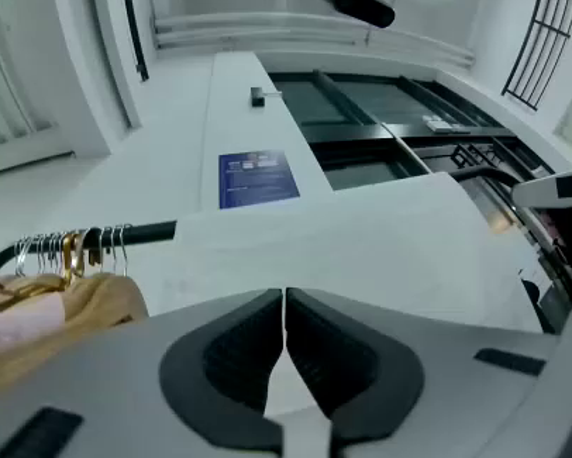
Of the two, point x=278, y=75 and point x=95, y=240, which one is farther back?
point x=278, y=75

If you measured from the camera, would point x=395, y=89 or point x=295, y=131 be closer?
point x=295, y=131

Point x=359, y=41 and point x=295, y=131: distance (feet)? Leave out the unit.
11

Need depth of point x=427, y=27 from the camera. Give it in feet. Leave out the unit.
9

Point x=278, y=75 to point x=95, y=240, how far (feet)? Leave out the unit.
11

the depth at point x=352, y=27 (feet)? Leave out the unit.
8

